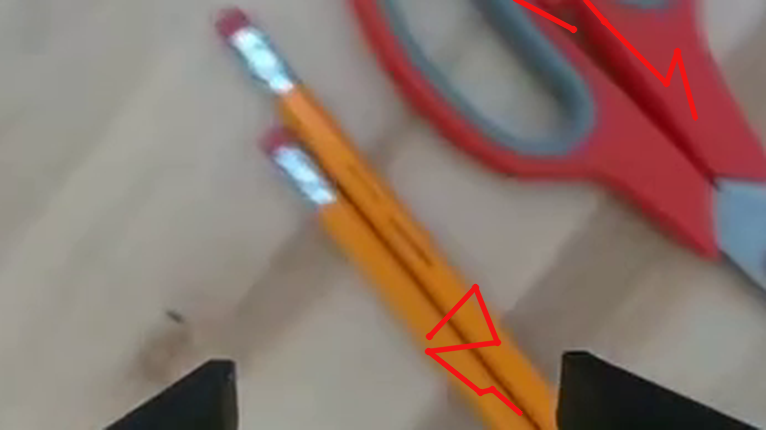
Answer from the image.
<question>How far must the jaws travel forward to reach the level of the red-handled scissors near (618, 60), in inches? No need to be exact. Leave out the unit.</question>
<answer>2</answer>
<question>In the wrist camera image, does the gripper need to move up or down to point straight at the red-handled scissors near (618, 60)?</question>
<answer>up</answer>
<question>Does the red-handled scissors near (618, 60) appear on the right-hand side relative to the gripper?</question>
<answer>yes</answer>
